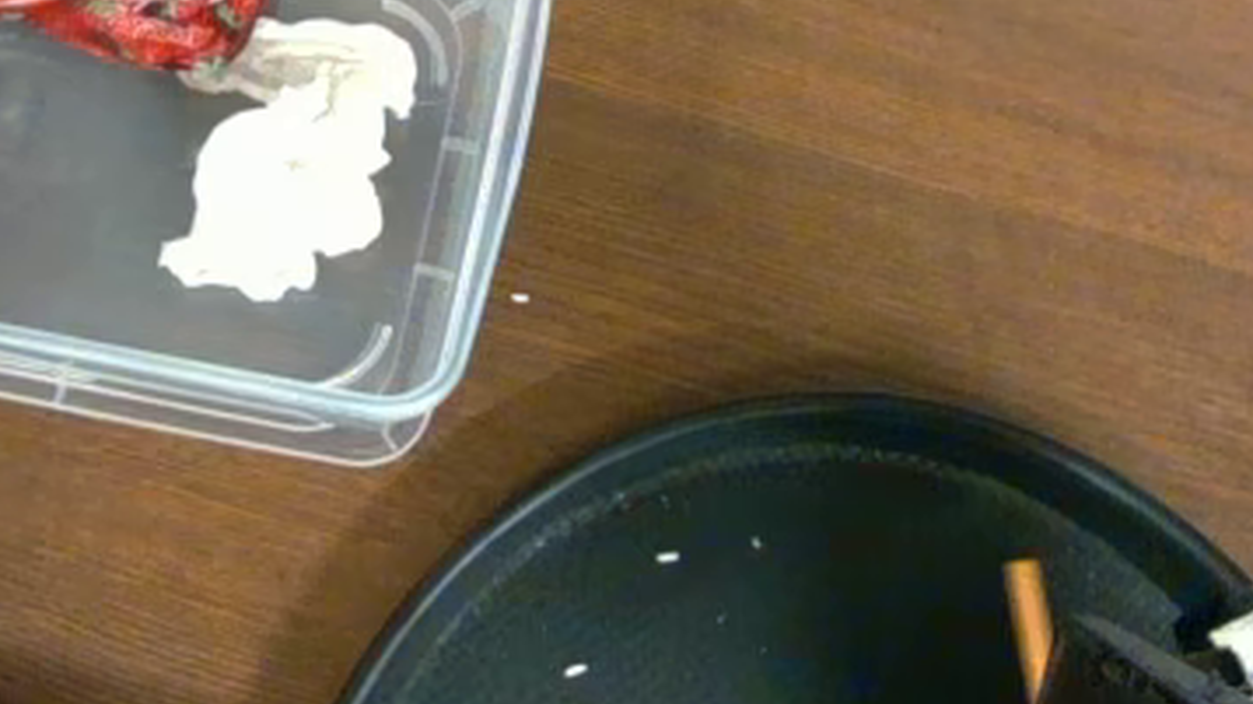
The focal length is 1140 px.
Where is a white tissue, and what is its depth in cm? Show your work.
Pixel: (327, 71)
Edges: (272, 298), (305, 23)
Size in pixels = √((305 − 272)² + (298 − 23)²) = 277 px
Real size ≈ 9.2 cm
Depth = focal length × real size ÷ size in pixels = 1140 × 9.2 ÷ 277 = 37.9 cm
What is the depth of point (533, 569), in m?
0.363
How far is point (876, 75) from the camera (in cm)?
44.0
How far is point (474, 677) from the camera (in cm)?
35.2
